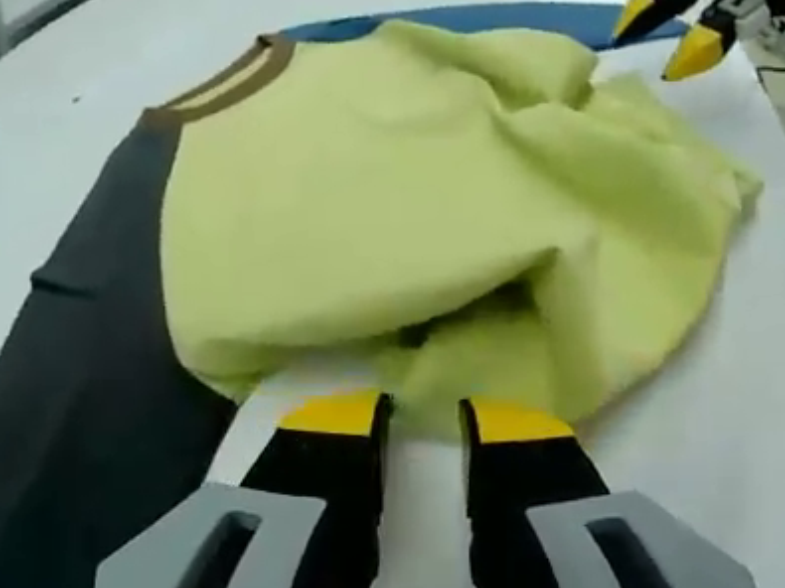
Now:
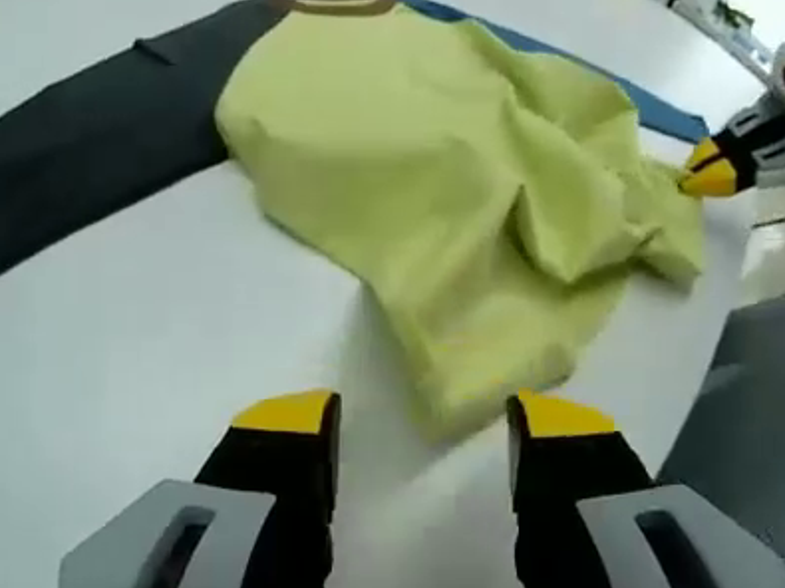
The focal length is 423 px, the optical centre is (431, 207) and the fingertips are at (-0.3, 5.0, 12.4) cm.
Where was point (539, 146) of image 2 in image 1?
[571, 151]
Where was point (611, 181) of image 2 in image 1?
[666, 150]
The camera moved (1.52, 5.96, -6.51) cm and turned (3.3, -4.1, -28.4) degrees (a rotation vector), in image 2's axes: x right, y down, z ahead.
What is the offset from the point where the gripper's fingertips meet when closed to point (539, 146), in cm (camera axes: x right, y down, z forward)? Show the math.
Same point in image 1: (571, 151)
Lens distortion: small
With the camera's turn undone = (571, 151) rotated by (-3.3, 4.1, 28.4) degrees = (608, 256)
Shift in y = 256 − 146 = 110 px
Pixels from centre = 256 − 207 = 49 px
Depth = (focal length × move down − pixels from centre × move ahead) / shift = (423 × 5.96 − 49 × (-6.51)) / 110 = (2521.08 − (-318.99)) / 110 = 2840.07 / 110 = 25.8 cm
Right of the camera ≈ 6.8 cm
Down from the camera ≈ -3.9 cm
Offset = (right, down, depth) − fingertips = (6.8, -3.9, 25.8) − (-0.3, 5.0, 12.4) = (7.1, -8.9, 13.4) cm
Would closing now pinch that exact spot? no
